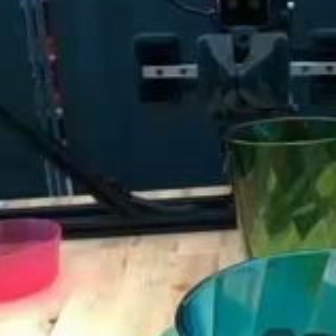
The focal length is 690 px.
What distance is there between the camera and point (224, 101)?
22.12 inches

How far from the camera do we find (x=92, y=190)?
2.636 ft

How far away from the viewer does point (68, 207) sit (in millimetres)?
840

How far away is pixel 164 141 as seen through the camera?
1629 millimetres

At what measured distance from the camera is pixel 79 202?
0.871 meters

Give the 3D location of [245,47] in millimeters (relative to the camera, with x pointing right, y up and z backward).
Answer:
(63, 93, -558)

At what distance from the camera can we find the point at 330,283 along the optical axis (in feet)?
0.638

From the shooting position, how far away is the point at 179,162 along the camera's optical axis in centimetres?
163.1

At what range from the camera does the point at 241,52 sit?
1.823 feet

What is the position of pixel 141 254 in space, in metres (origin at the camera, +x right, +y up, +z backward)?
(-0.026, -0.089, -0.712)

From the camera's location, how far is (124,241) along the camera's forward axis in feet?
2.479

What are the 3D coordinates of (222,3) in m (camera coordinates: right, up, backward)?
(0.047, 0.136, -0.596)
